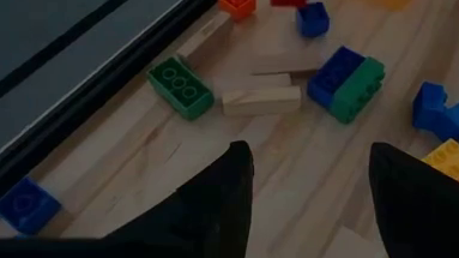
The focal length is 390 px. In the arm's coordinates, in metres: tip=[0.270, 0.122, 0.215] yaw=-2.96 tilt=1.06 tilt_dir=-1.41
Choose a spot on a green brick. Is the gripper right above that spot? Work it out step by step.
Green brick: pixel (177, 85)
Going straight down, the gripper lands: below the picture
Gap right in the picture ≈ -0.105 m
Gap up in the picture ≈ 0.200 m
Picture right, in the arm's axes = (cos(yaw), sin(yaw)) = (cos(-2.96), sin(-2.96)) = (-0.984, -0.181)
Picture up, in the arm's axes = (-sin(yaw), cos(yaw)) = (0.181, -0.984)
Move = gap right × picture right + gap up × picture up = -0.105 × (-0.984, -0.181) + 0.200 × (0.181, -0.984) = (0.140, -0.178) m
Target = tip + move = (0.270, 0.122) + (0.140, -0.178) = (0.410, -0.056) m
Distance to move = √(0.140² + (-0.178)²) = 0.226 m
Lined up (within 0.02 m)? 0.226 ≥ 0.02, so no
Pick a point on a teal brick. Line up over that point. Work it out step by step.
Teal brick: pixel (362, 85)
Going straight down, the gripper lands: below the picture
Gap right in the picture ≈ 0.071 m
Gap up in the picture ≈ 0.187 m
Picture right, in the arm's axes = (cos(yaw), sin(yaw)) = (cos(-2.96), sin(-2.96)) = (-0.984, -0.181)
Picture up, in the arm's axes = (-sin(yaw), cos(yaw)) = (0.181, -0.984)
Move = gap right × picture right + gap up × picture up = 0.071 × (-0.984, -0.181) + 0.187 × (0.181, -0.984) = (-0.036, -0.197) m
Target = tip + move = (0.270, 0.122) + (-0.036, -0.197) = (0.234, -0.075) m
Distance to move = √((-0.036)² + (-0.197)²) = 0.200 m
Lined up to begin with (within 0.02 m)? 0.200 ≥ 0.02, so no
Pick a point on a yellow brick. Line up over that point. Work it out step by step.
Yellow brick: pixel (450, 159)
Going straight down, the gripper lands: below the picture
Gap right in the picture ≈ 0.141 m
Gap up in the picture ≈ 0.120 m
Picture right, in the arm's axes = (cos(yaw), sin(yaw)) = (cos(-2.96), sin(-2.96)) = (-0.984, -0.181)
Picture up, in the arm's axes = (-sin(yaw), cos(yaw)) = (0.181, -0.984)
Move = gap right × picture right + gap up × picture up = 0.141 × (-0.984, -0.181) + 0.120 × (0.181, -0.984) = (-0.117, -0.144) m
Target = tip + move = (0.270, 0.122) + (-0.117, -0.144) = (0.153, -0.022) m
Distance to move = √((-0.117)² + (-0.144)²) = 0.186 m
Lined up to begin with (within 0.02 m)? 0.186 ≥ 0.02, so no
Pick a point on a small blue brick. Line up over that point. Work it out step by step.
Small blue brick: pixel (26, 207)
Going straight down, the gripper lands: below the picture
Gap right in the picture ≈ -0.202 m
Gap up in the picture ≈ 0.074 m
Picture right, in the arm's axes = (cos(yaw), sin(yaw)) = (cos(-2.96), sin(-2.96)) = (-0.984, -0.181)
Picture up, in the arm's axes = (-sin(yaw), cos(yaw)) = (0.181, -0.984)
Move = gap right × picture right + gap up × picture up = -0.202 × (-0.984, -0.181) + 0.074 × (0.181, -0.984) = (0.212, -0.036) m
Target = tip + move = (0.270, 0.122) + (0.212, -0.036) = (0.482, 0.086) m
Distance to move = √(0.212² + (-0.036)²) = 0.215 m
Lined up to begin with (within 0.02 m)? 0.215 ≥ 0.02, so no
